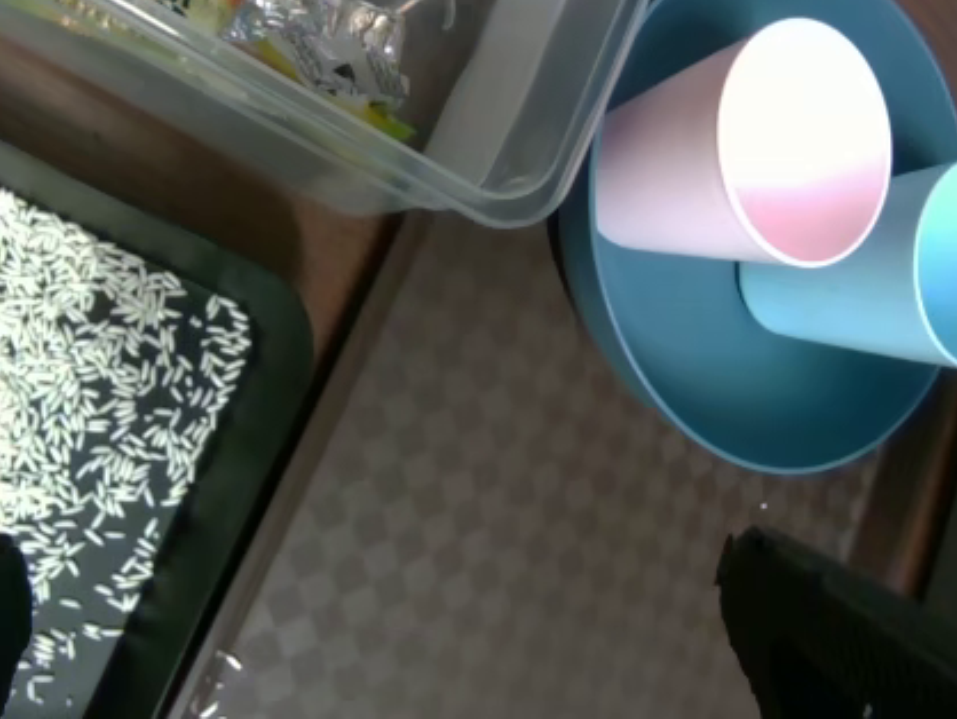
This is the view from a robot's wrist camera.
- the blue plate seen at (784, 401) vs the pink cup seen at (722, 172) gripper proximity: pink cup
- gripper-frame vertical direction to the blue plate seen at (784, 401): down
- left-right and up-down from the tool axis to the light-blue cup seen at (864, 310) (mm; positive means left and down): (-180, 47)
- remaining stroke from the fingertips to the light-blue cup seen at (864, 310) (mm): 171
